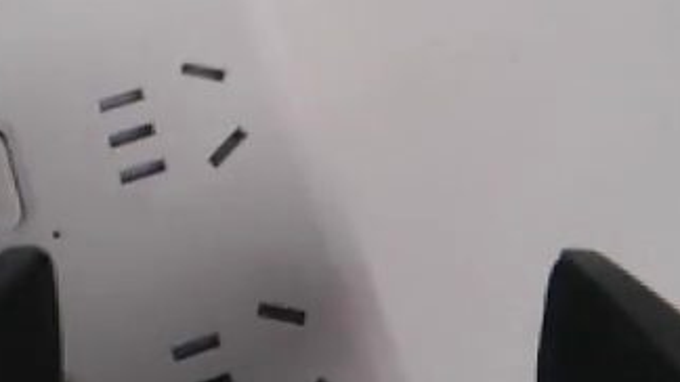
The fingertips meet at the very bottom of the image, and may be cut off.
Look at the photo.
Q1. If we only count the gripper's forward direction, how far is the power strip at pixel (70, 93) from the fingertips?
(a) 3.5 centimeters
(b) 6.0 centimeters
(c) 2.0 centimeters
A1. b

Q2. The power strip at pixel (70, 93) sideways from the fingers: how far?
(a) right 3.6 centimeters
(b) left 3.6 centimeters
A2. b

